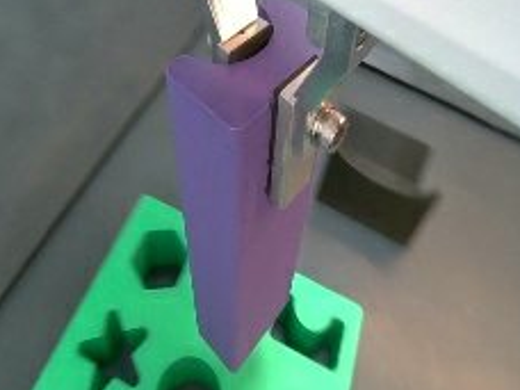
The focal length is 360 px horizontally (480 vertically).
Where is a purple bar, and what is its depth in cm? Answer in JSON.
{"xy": [242, 249], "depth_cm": 15.9}
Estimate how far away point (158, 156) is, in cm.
45.0
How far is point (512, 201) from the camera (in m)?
0.47
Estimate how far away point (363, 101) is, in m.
0.53
